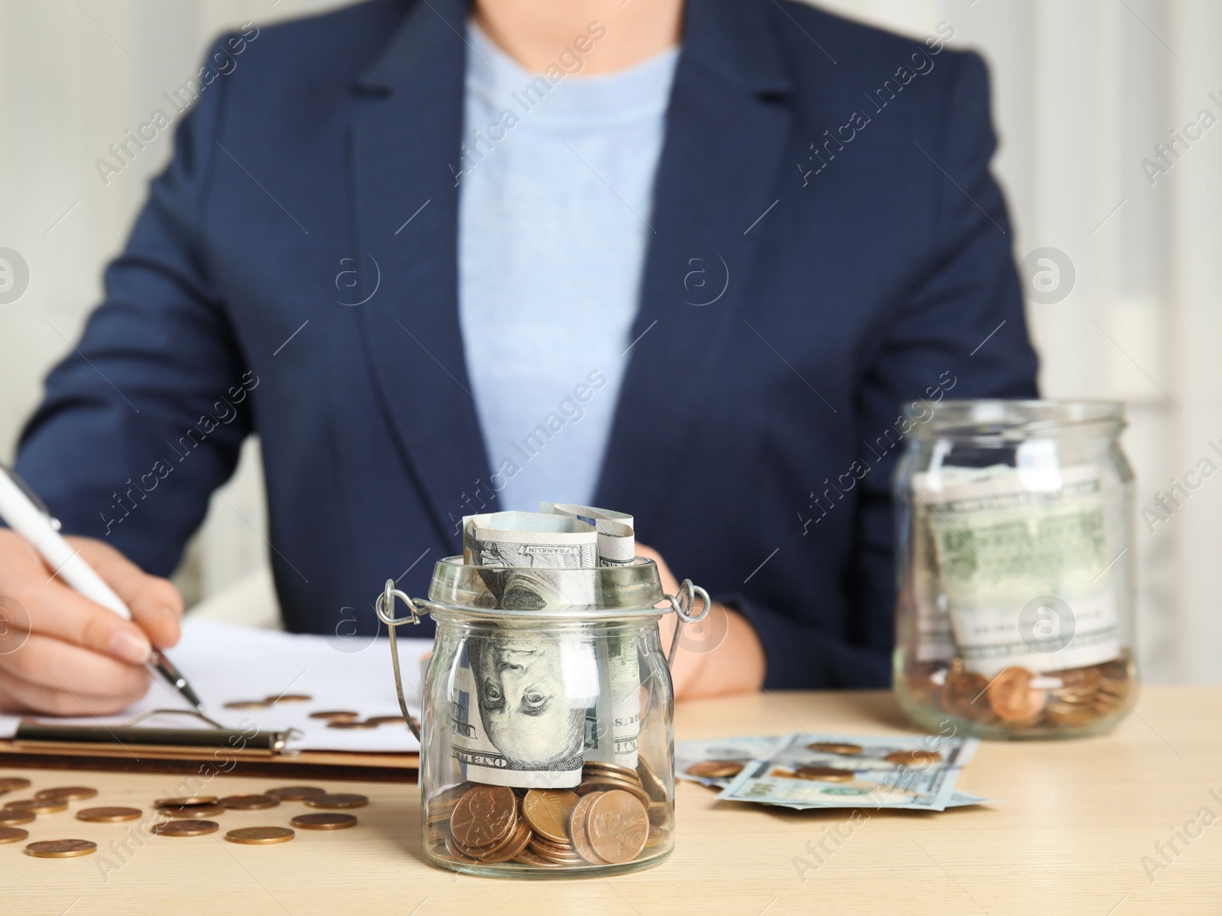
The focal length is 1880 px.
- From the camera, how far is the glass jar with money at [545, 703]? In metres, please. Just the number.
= 0.496
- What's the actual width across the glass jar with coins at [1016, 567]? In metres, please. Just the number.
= 0.082
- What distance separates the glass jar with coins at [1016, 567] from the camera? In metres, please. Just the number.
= 0.649
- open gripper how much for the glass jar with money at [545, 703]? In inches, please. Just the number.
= 2.8
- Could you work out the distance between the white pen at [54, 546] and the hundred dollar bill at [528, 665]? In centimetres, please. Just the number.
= 26.1
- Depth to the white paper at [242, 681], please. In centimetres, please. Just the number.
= 72.6
